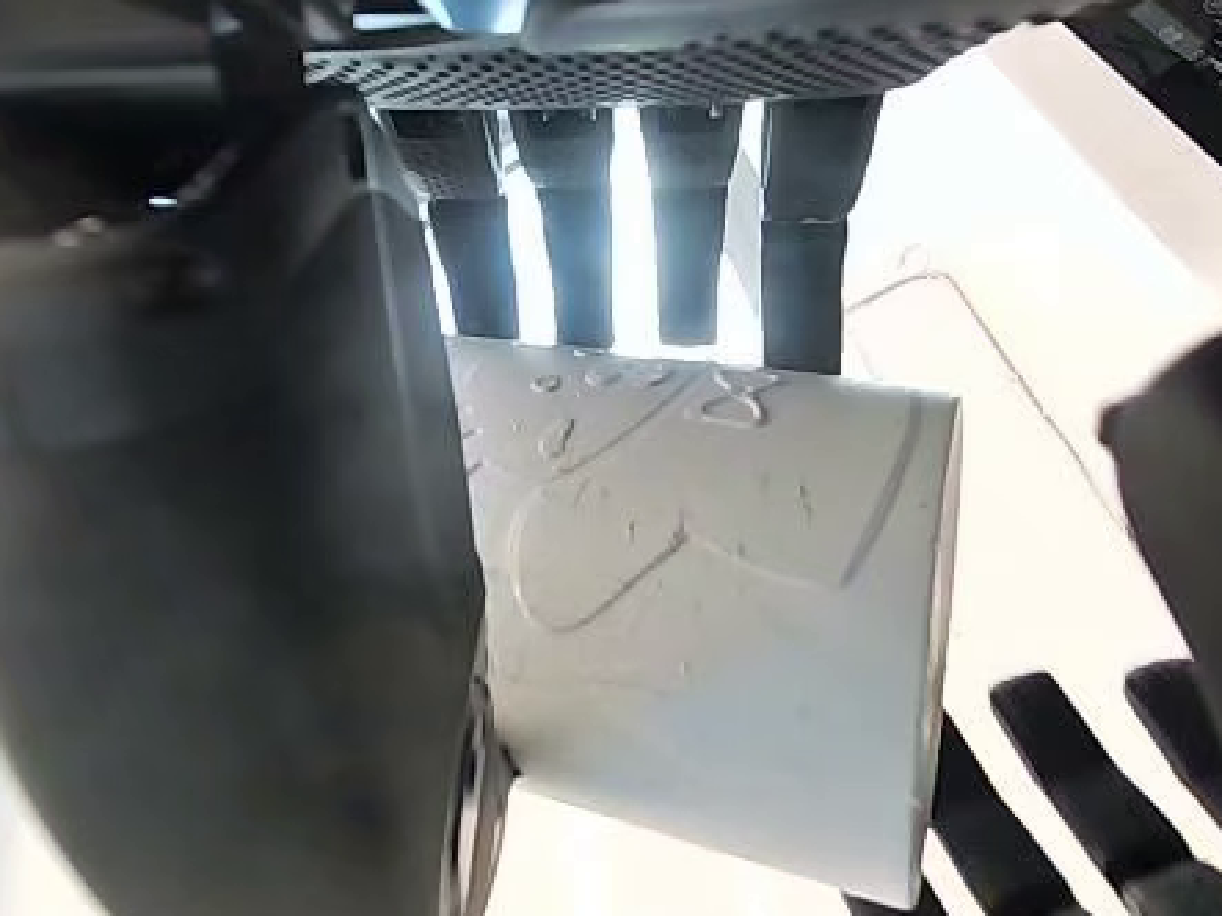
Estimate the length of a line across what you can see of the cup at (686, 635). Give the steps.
Real size ≈ 5.8 cm
Edges: (666, 832), (714, 366)
Apparent size = sqrt((714 - 666)^2 + (832 - 366)^2) = 468 px
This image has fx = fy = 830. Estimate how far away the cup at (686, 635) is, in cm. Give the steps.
Distance = focal length * real size / apparent size = 830 * 5.8 / 468 = 10.3 cm
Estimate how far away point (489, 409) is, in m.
0.12
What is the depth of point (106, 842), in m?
0.05
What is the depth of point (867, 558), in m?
0.09
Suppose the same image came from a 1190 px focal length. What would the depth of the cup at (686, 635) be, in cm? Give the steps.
Distance = focal length * real size / apparent size = 1190 * 5.8 / 468 = 14.7 cm
